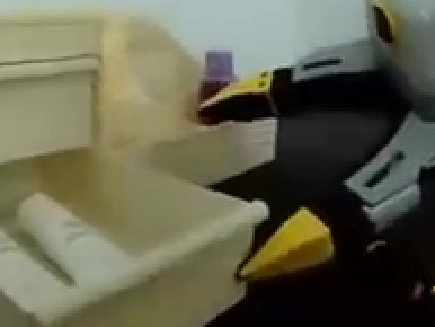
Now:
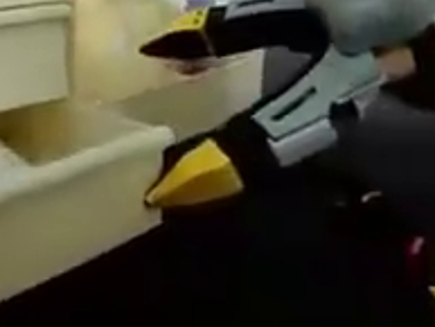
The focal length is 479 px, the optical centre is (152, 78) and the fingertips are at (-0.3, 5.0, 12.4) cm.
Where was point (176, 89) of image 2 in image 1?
[197, 138]
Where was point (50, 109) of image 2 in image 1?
[77, 155]
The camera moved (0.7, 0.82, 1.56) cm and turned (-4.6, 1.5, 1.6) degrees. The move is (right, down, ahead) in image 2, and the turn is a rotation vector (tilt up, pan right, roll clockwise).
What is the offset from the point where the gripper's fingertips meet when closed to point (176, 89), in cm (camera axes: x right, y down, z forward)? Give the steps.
Same point in image 1: (197, 138)
Lens distortion: small
Without the rotation = (197, 138) rotated by (4.6, -1.5, -1.6) degrees = (185, 98)
Shift in x = 185 - 176 = 9 px, too small to triangulate
Depth ≈ 36.0 cm
Right of the camera = (x - centre x) × depth / focal length = (176 - 152) × 36.0 / 479 = 1.8 cm
Down from the camera = (y - centre y) × depth / focal length = (89 - 78) × 36.0 / 479 = 0.8 cm
From the fingertips = (right, down, depth) - fingertips = (1.8, 0.8, 36.0) - (-0.3, 5.0, 12.4) = (2.1, -4.2, 23.6) cm
Is that point where the fingertips would close? no
